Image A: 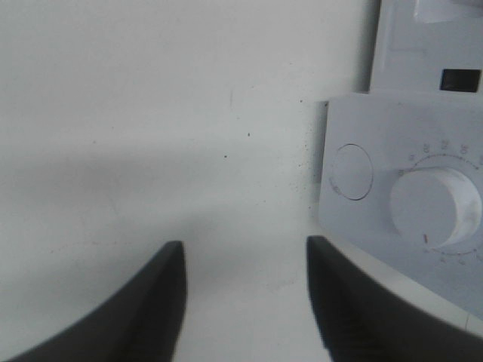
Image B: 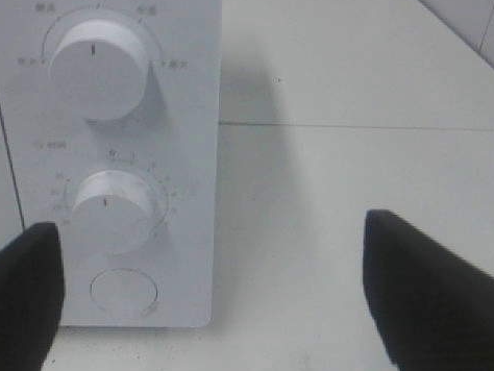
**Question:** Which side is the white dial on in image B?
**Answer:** left

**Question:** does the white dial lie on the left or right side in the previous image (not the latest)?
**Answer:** right

